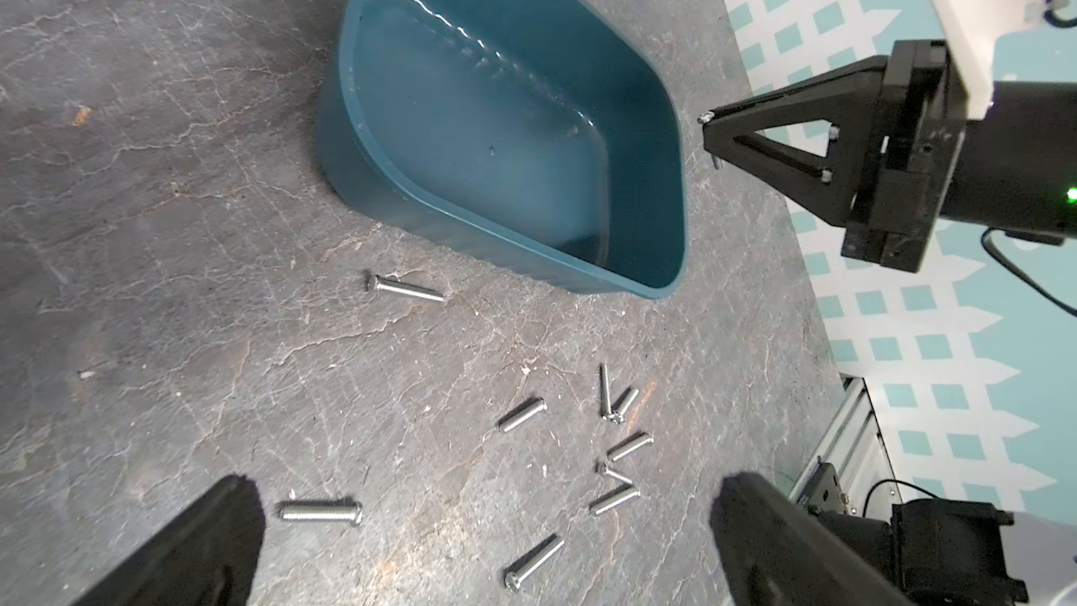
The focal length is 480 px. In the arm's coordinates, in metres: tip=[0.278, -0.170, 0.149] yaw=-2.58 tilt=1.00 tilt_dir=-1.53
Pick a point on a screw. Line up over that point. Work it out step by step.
Screw: pixel (540, 555)
Spot straight below the gripper: (279, 462)
Gap right in the picture ≈ 0.143 m
Gap up in the picture ≈ -0.050 m
Picture right, in the arm's axes = (cos(yaw), sin(yaw)) = (cos(-2.58), sin(-2.58)) = (-0.846, -0.533)
Picture up, in the arm's axes = (-sin(yaw), cos(yaw)) = (0.533, -0.846)
Move = gap right * picture right + gap up * picture up = 0.143 * (-0.846, -0.533) + (-0.050) * (0.533, -0.846) = (-0.148, -0.034) m
New position = tip + move = (0.278, -0.170) + (-0.148, -0.034) = (0.130, -0.204) m
Distance to move = sqrt((-0.148)^2 + (-0.034)^2) = 0.152 m
Lined up before the move (within 0.02 m)? 0.152 >= 0.02, so no
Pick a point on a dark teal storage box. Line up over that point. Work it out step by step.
Dark teal storage box: pixel (497, 130)
Spot straight below the gripper: (279, 462)
Gap right in the picture ≈ 0.110 m
Gap up in the picture ≈ 0.182 m
Picture right, in the arm's axes = (cos(yaw), sin(yaw)) = (cos(-2.58), sin(-2.58)) = (-0.846, -0.533)
Picture up, in the arm's axes = (-sin(yaw), cos(yaw)) = (0.533, -0.846)
Move = gap right * picture right + gap up * picture up = 0.110 * (-0.846, -0.533) + 0.182 * (0.533, -0.846) = (0.004, -0.213) m
New position = tip + move = (0.278, -0.170) + (0.004, -0.213) = (0.282, -0.383) m
Distance to move = sqrt(0.004^2 + (-0.213)^2) = 0.213 m
Lined up before the move (within 0.02 m)? 0.213 >= 0.02, so no
